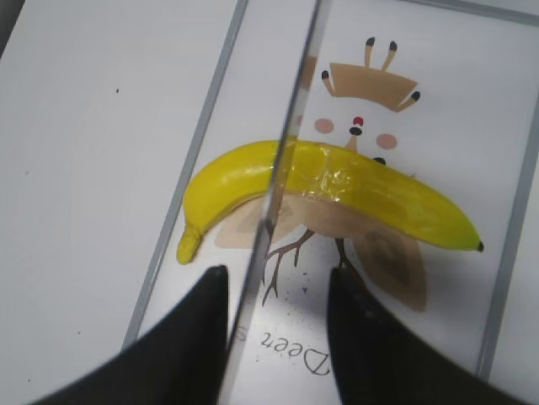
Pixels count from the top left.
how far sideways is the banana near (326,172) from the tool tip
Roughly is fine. 3 centimetres to the right
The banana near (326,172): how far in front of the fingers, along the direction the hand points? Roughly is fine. 13 centimetres
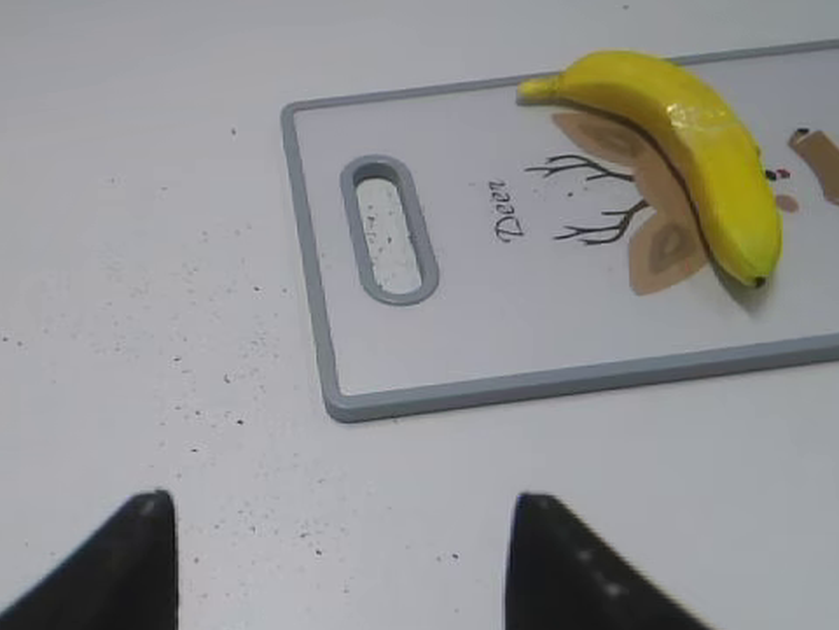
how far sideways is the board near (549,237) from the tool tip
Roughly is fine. 11 centimetres to the right
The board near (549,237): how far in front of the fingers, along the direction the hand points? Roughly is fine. 34 centimetres
